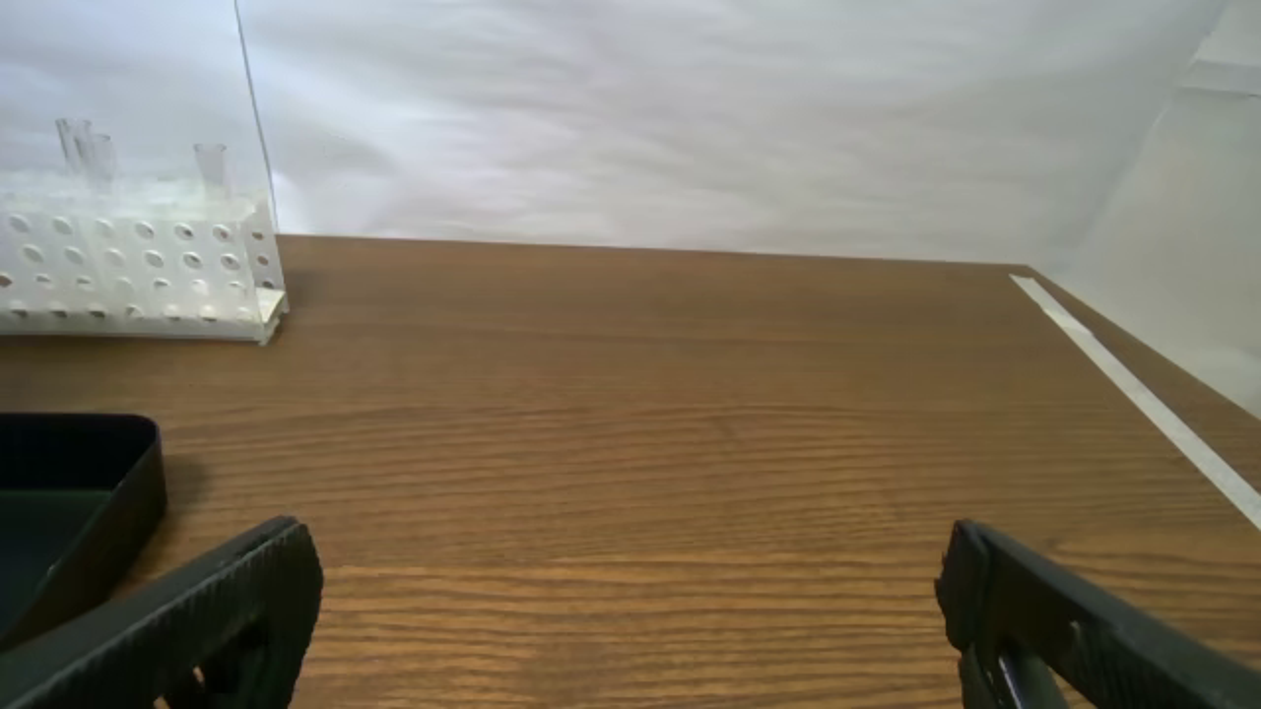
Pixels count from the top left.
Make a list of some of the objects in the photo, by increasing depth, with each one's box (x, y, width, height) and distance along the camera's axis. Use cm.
black plastic tray: [0, 414, 166, 238]; 31.2 cm
clear test tube: [55, 118, 38, 59]; 37.3 cm
clear test tube: [87, 134, 29, 57]; 39.1 cm
clear test tube: [193, 144, 38, 55]; 39.6 cm
white test tube rack: [0, 193, 288, 152]; 39.8 cm

